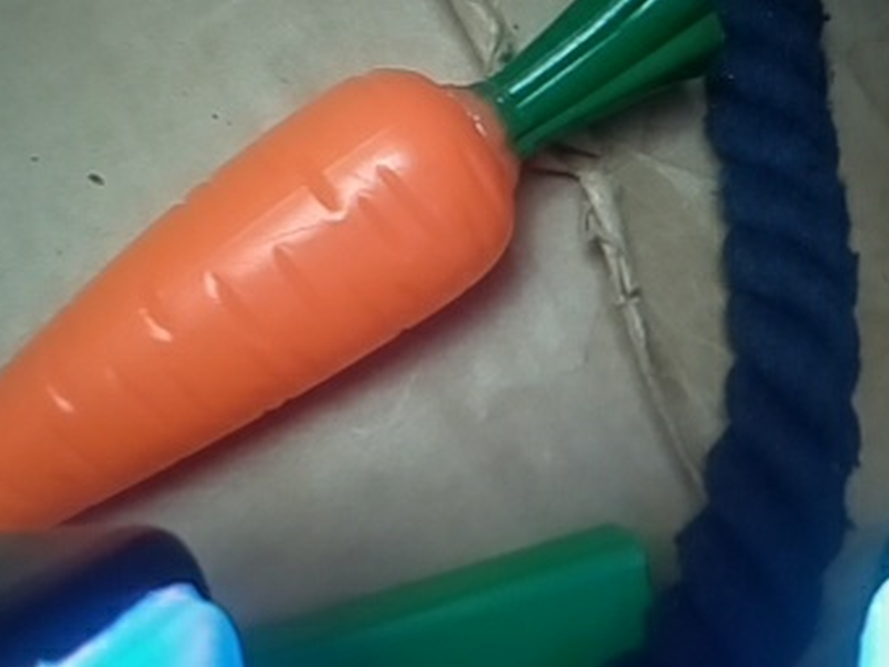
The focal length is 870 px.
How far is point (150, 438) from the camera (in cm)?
10.1
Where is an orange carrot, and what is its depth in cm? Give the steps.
Location: (367, 207)
Endpoints: (227, 163), (355, 360)
Apparent size = sqrt((355 - 227)**2 + (360 - 163)**2) = 235 px
Real size ~ 2.8 cm
Distance from the camera = focal length * real size / apparent size = 870 * 2.8 / 235 = 10.4 cm
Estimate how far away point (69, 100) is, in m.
0.121
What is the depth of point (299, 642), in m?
0.103
